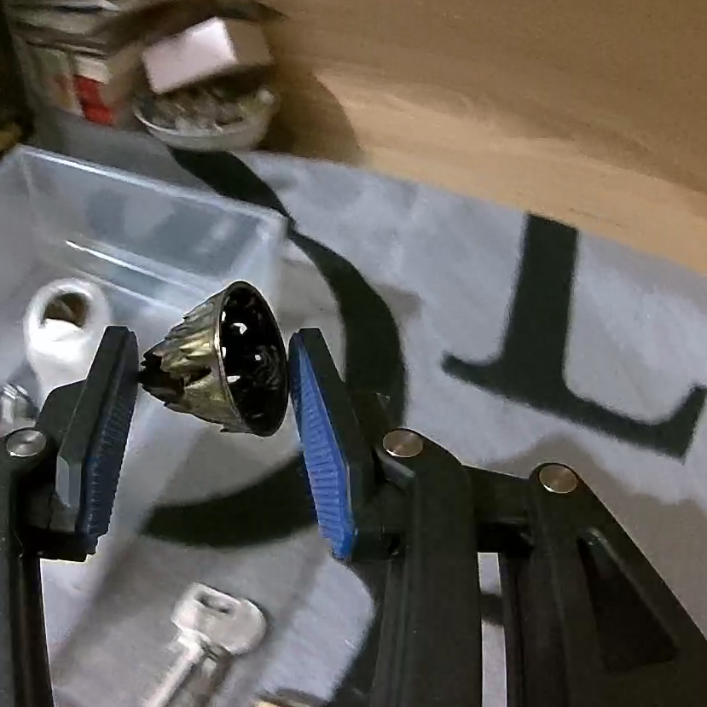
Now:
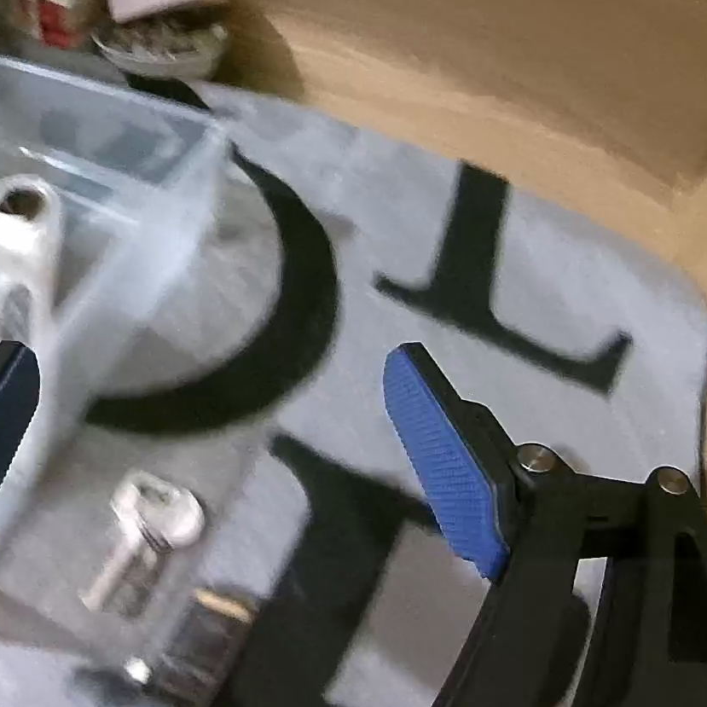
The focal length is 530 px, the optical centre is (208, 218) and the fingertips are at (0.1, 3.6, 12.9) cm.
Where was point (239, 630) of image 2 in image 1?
out of view
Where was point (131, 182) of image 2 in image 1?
[182, 273]
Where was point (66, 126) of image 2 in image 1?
[112, 215]
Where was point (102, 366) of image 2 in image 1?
[163, 474]
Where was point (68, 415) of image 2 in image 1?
[129, 528]
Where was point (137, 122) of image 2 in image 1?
[187, 203]
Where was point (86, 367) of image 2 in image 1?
[146, 476]
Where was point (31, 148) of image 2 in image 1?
[77, 241]
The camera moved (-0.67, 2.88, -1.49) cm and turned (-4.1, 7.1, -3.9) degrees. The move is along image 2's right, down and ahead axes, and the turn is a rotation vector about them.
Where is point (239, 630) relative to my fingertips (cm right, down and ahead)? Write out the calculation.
Same point in image 1: out of view, so can't triangulate
Estimated depth ~ 14.8 cm
Right of the camera ~ 1.1 cm
Down from the camera ~ 14.9 cm
From the fingertips = (right, down, depth) - fingertips = (1.1, 14.9, 14.8) - (0.1, 3.6, 12.9) = (1.0, 11.3, 1.9) cm
If I closed now, would that point be between the fingertips? no
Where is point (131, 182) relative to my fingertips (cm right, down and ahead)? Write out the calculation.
Same point in image 1: (182, 273)
Lens distortion: small
With the camera's turn undone = (182, 273) rotated by (4.1, -7.1, 3.9) degrees = (113, 231)
Shift in y = 231 - 182 = 49 px
Pixels from centre = 231 - 218 = 13 px
Depth = (focal length * move down - pixels from centre * move ahead) / shift = (530 * 2.88 - 13 * (-1.49)) / 49 = (1526.4 - (-19.37)) / 49 = 1545.77 / 49 = 31.5 cm
Right of the camera = (x - centre x) * depth / focal length = (131 - 208) * 31.5 / 530 = -4.6 cm
Down from the camera = (y - centre y) * depth / focal length = (182 - 218) * 31.5 / 530 = -2.1 cm
From the fingertips = (right, down, depth) - fingertips = (-4.6, -2.1, 31.5) - (0.1, 3.6, 12.9) = (-4.7, -5.7, 18.6) cm
If I closed now, would that point be between the fingertips? no
